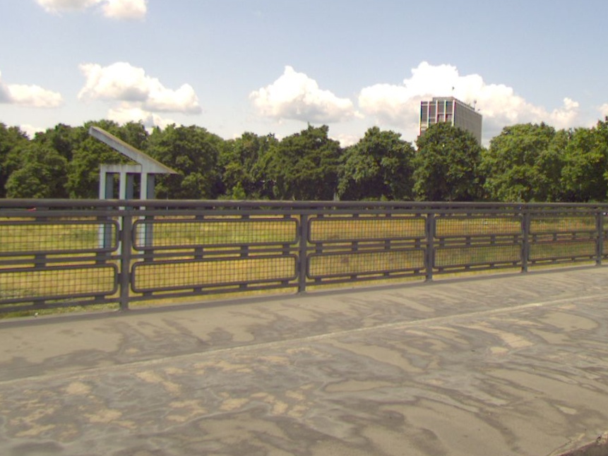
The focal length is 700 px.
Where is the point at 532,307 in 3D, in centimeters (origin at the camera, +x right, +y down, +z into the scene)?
(250, 83, 768)

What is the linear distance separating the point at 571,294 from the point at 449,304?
1.98 metres

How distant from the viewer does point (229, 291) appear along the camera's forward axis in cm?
760

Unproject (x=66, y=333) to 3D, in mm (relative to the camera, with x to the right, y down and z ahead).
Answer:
(-12763, 5399, 38011)

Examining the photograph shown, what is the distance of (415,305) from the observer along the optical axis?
24.8 feet

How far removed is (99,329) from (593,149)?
201 feet

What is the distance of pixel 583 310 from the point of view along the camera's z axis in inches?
299

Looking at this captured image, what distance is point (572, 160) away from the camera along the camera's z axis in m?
78.0

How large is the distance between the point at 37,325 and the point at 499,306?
112 ft

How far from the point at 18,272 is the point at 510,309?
16.2ft

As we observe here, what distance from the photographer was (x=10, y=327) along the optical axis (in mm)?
38802

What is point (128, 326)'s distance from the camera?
36.6m

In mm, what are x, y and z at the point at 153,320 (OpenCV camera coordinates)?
(-8336, 4920, 39185)

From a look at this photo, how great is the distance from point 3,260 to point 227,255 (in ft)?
7.38

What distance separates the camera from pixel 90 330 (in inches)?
1493

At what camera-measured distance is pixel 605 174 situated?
77583 millimetres

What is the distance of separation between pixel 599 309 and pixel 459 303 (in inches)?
60.1

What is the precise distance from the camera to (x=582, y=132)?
78.0 meters
